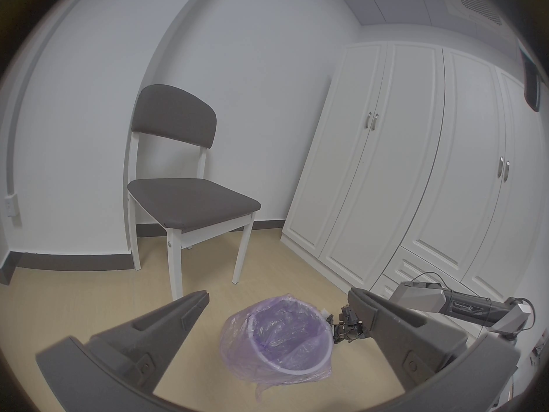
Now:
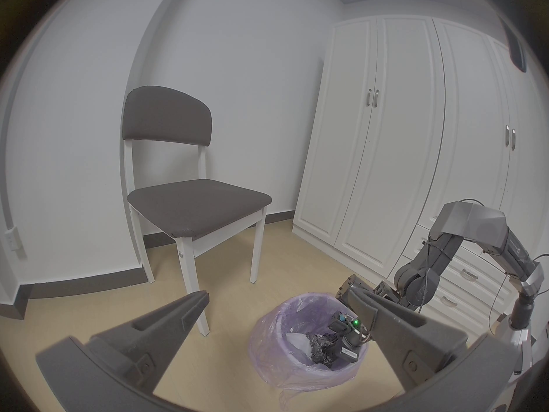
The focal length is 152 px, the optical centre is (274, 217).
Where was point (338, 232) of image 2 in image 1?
[324, 245]
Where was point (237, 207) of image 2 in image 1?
[226, 209]
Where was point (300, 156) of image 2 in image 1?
[297, 169]
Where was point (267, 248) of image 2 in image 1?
[253, 252]
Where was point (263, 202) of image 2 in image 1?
[253, 208]
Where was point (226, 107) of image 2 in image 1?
[232, 113]
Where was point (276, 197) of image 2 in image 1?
[268, 205]
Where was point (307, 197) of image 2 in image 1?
[298, 209]
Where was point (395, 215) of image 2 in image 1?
[379, 235]
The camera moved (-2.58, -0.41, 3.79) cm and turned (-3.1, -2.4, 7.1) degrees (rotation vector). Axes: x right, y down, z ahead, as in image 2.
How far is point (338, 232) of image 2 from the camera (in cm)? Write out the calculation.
Match in image 1: (324, 245)
Lens distortion: small
With the camera's turn undone = (324, 245) rotated by (3.1, 2.4, -7.1) degrees = (333, 230)
Parallax in x = 333 − 338 = -5 px, too small to triangulate
Depth ≈ 94.3 cm
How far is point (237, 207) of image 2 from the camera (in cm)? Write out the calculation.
Match in image 1: (226, 209)
Lens distortion: small
With the camera's turn undone = (226, 209) rotated by (3.1, 2.4, -7.1) degrees = (232, 206)
Parallax in x = 232 − 237 = -5 px, too small to triangulate
Depth ≈ 38.6 cm
